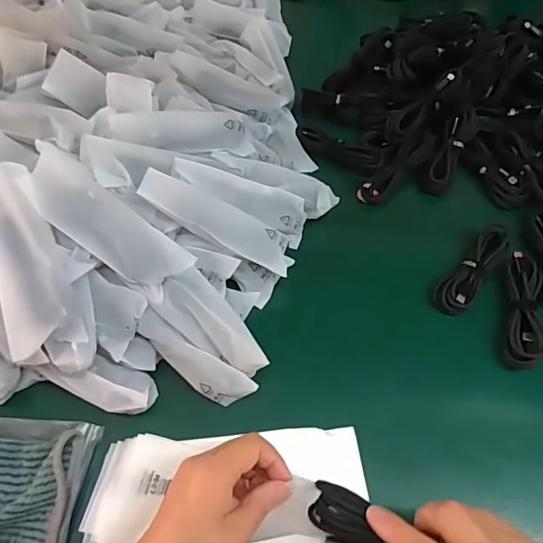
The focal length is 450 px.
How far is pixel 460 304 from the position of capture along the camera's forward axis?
43.2 cm

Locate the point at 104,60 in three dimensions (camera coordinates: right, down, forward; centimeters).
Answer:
(-20.1, -25.5, 54.3)

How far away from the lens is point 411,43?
57.5cm

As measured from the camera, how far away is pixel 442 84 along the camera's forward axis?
1.736 ft

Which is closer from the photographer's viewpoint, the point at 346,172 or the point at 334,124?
the point at 346,172

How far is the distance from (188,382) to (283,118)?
0.348 meters

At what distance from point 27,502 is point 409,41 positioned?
642 millimetres

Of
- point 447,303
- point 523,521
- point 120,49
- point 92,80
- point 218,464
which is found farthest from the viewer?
point 120,49

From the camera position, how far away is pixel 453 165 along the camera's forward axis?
1.702 ft

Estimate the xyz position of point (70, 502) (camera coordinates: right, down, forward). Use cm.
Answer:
(-16.0, 18.4, 35.9)

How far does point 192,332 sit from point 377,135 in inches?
13.04

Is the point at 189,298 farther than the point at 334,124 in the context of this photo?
No

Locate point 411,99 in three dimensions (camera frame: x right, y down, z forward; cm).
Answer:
(16.6, -20.5, 53.5)

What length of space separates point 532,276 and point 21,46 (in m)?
0.571

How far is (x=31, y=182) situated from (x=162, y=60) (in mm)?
281

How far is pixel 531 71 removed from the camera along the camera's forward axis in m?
0.585

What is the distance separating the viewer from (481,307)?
45.1 centimetres

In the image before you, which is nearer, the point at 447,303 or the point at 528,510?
the point at 528,510

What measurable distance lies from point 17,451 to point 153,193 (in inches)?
9.81

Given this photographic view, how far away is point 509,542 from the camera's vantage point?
260 millimetres

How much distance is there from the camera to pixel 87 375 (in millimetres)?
387

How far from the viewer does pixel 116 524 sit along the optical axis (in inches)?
13.57

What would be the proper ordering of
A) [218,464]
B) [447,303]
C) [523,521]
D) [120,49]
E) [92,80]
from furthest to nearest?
[120,49] > [92,80] > [447,303] > [523,521] > [218,464]
